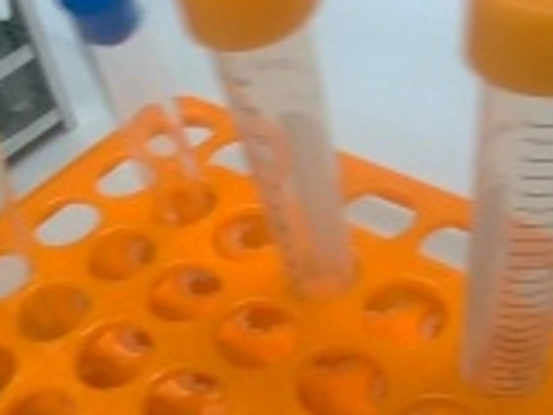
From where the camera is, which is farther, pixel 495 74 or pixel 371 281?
pixel 371 281

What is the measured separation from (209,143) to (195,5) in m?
0.106

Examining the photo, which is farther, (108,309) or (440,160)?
(440,160)

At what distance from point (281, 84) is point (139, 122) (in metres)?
0.053

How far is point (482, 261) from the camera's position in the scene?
0.125 m

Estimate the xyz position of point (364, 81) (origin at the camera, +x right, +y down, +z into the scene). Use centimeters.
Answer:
(3.5, -5.1, 31.4)

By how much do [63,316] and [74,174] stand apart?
0.160ft

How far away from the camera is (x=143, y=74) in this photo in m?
0.153

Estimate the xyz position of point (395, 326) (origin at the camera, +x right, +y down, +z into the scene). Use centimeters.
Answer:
(2.5, 2.6, 16.2)

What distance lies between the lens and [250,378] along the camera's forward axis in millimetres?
152

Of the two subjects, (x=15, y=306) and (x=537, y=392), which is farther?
(x=15, y=306)

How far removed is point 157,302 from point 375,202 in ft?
0.204

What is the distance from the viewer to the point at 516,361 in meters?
0.136

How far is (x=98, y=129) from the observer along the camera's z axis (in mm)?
314

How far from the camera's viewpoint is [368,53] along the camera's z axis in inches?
12.95

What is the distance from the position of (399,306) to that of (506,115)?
0.240 ft

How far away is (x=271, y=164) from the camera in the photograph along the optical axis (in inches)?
5.30

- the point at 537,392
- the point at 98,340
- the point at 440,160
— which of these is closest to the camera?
the point at 537,392

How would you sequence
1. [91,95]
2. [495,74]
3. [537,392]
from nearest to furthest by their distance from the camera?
[495,74]
[537,392]
[91,95]

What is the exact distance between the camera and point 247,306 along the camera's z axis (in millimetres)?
168

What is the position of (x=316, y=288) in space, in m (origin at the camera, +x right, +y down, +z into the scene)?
(0.008, 0.018, 0.163)

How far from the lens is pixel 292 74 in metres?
0.120
